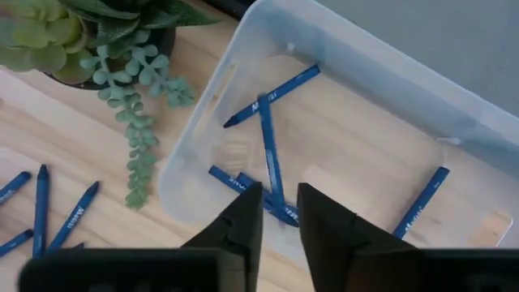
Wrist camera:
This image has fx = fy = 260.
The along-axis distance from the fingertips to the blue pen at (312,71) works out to 12.6 centimeters.
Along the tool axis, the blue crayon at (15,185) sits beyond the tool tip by 10.8 centimeters.
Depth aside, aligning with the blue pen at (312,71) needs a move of 3.4 centimeters right and 3.8 centimeters up.
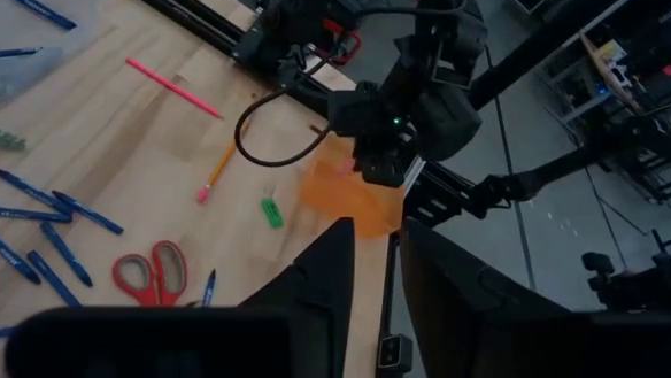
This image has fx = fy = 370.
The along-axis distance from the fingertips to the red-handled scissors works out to 26.8 centimeters.
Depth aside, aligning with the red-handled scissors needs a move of 24.0 centimeters left and 22.4 centimeters down.
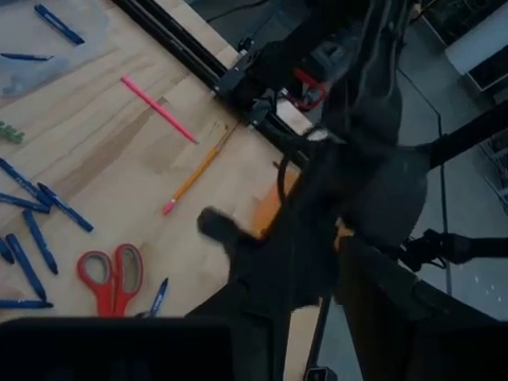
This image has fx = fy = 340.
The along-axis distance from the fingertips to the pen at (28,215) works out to 28.2 centimeters.
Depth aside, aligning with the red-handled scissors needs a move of 23.7 centimeters left and 21.0 centimeters down.
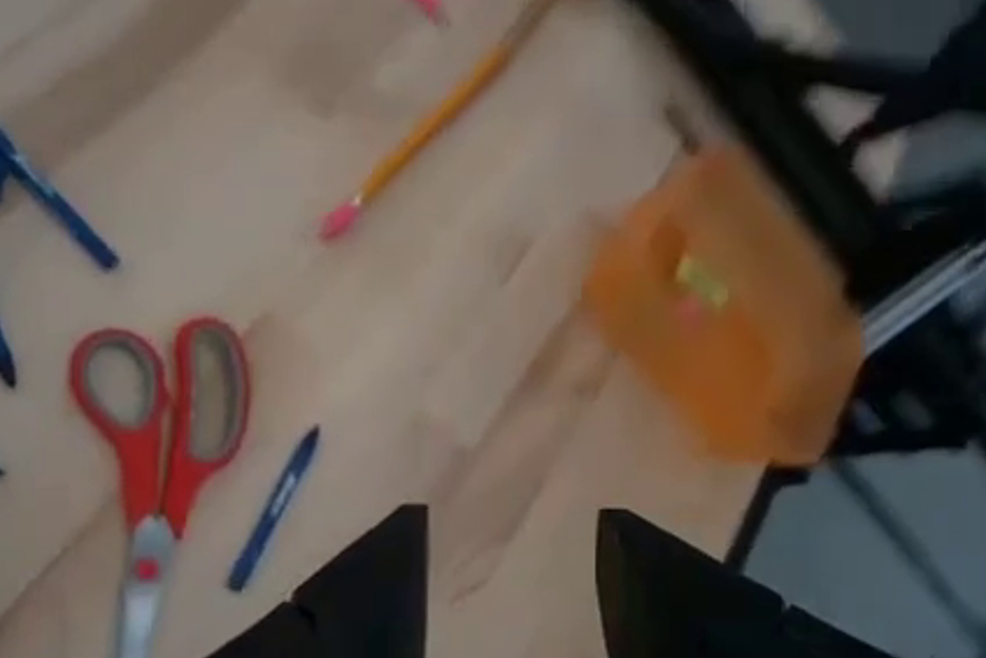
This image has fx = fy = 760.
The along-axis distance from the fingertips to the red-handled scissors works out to 24.3 centimeters.
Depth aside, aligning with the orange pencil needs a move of 7.1 centimeters left and 1.5 centimeters up.
